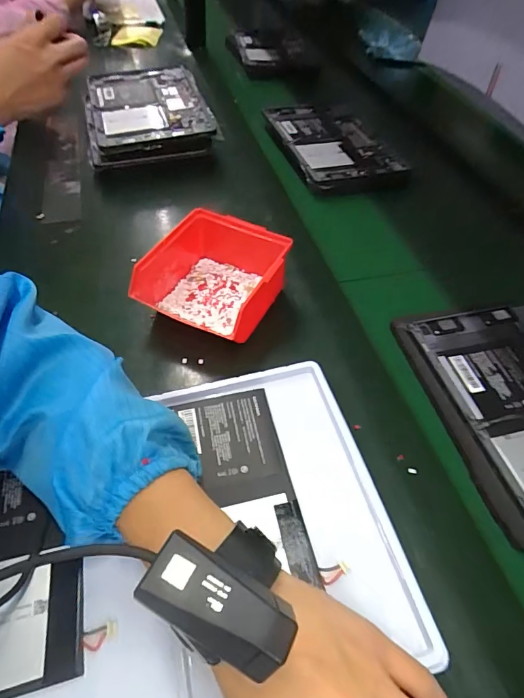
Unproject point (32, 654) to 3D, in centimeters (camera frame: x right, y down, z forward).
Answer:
(-14.3, 19.0, 25.6)

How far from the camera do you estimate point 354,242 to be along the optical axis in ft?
2.24

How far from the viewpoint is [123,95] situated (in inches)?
27.33

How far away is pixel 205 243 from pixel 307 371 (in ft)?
0.67

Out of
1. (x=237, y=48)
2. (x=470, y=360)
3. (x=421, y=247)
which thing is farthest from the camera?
(x=237, y=48)

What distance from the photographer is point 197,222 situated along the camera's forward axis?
0.46 meters

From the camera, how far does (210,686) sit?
250 millimetres

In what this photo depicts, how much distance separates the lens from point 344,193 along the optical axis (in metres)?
0.61

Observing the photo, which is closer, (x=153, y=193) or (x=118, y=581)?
(x=118, y=581)

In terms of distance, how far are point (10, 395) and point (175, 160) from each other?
0.45 m

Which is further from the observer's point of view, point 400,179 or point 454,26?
point 454,26

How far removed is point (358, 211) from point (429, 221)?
0.14 m

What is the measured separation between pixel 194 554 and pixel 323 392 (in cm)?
20.8

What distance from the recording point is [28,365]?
274 millimetres

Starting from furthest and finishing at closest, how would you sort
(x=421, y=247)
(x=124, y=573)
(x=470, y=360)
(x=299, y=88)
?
(x=299, y=88)
(x=421, y=247)
(x=470, y=360)
(x=124, y=573)

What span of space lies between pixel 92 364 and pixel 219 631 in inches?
7.59

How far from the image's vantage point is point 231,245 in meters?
0.47

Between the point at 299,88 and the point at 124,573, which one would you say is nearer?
the point at 124,573

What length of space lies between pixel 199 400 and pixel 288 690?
0.724ft

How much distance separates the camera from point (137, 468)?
0.834ft

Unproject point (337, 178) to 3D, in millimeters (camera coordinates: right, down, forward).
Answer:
(112, -255, 615)

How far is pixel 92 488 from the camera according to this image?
0.25 metres

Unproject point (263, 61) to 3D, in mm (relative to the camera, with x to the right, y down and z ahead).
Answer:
(4, -664, 952)
